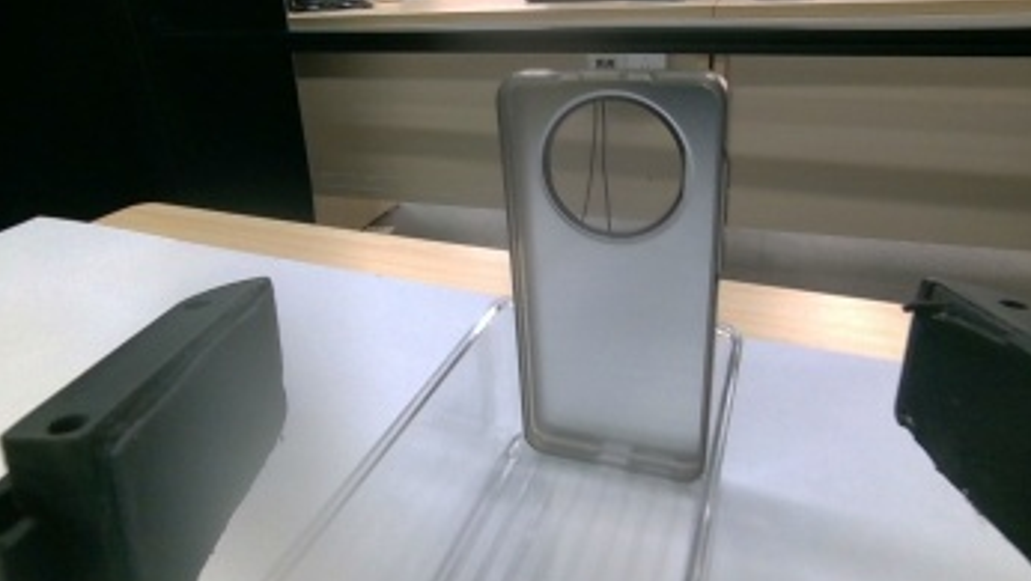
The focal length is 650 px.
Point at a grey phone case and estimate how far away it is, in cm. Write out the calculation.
Pixel: (615, 293)
Edge pixels: (514, 275), (716, 275)
Apparent span = 716 - 514 = 202 px
Real span ≈ 7.7 cm
Distance from the camera = focal length · real span / apparent span = 650 · 7.7 / 202 = 24.8 cm
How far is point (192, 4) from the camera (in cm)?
127.3
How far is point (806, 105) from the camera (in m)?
1.332
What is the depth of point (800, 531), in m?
0.243
